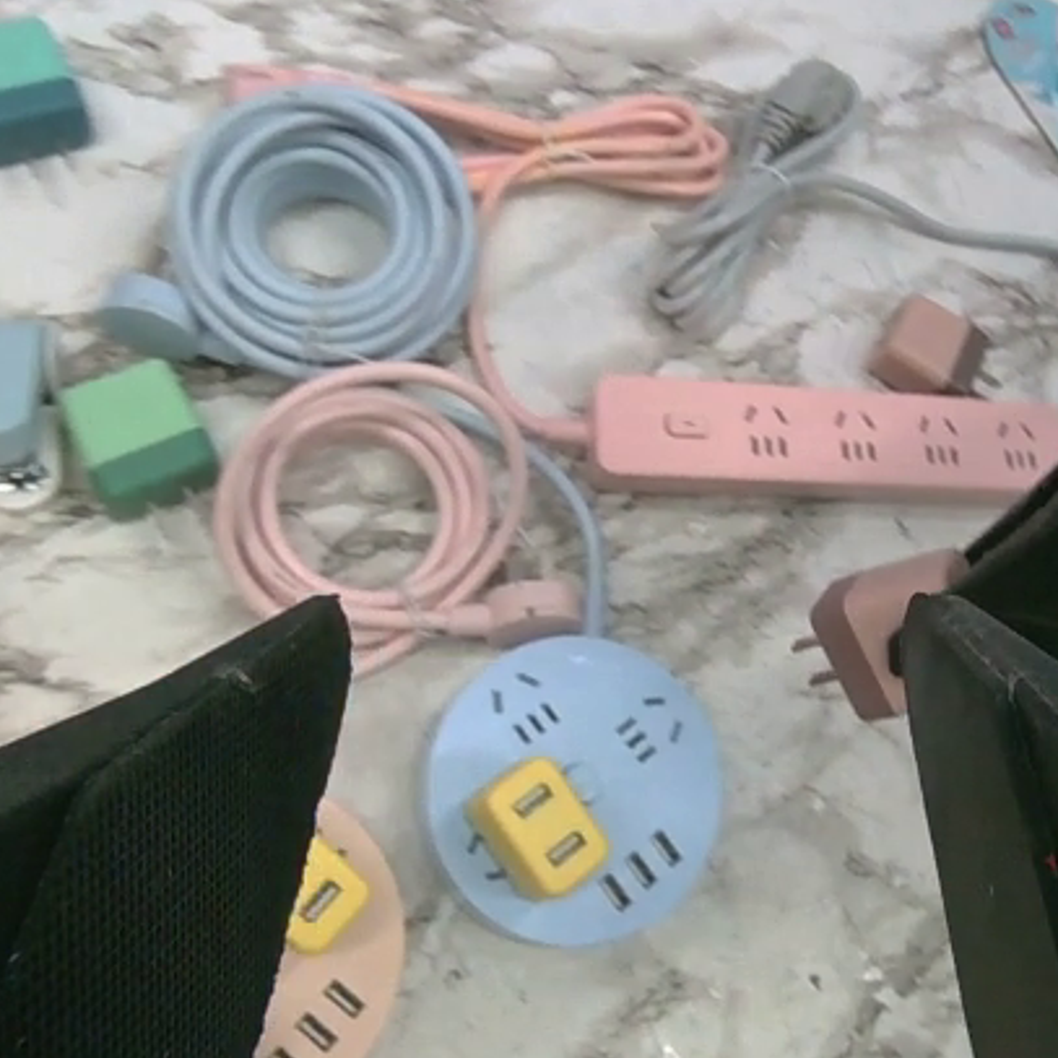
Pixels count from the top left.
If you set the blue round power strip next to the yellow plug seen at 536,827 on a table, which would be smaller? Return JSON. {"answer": "yellow plug"}
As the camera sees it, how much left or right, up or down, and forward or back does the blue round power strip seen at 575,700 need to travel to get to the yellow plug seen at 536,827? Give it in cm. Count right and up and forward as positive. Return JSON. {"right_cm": -0.6, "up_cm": -2.7, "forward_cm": -6.3}
